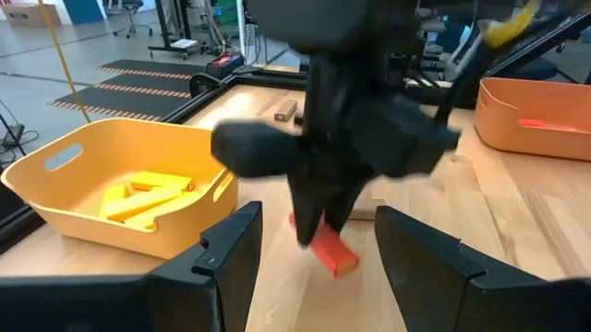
Point <147, 117> and point <285, 68>: which one is nearer to the camera? Answer in a sentence.
Answer: Between point <147, 117> and point <285, 68>, the one more in the foreground is point <285, 68>.
Depth ordering question: point <32, 46> in front of point <402, 253> relative to the camera?
Answer: nope
Give me the depth of point <308, 267>. Answer in a sentence.
Answer: The photo places point <308, 267> at a depth of 0.29 m.
What's the camera's distance to point <199, 29>? Answer in a sentence.
Answer: Point <199, 29> appears at a camera distance of 4.40 m.
Measure how far point <308, 267> and point <402, 253> are from each other. Answer in a sentence.
Answer: Taking depth into account, point <308, 267> and point <402, 253> are 0.21 m apart.
From the camera, how far is point <67, 50>? Answer in a sentence.
Answer: The photo places point <67, 50> at a depth of 4.33 m.
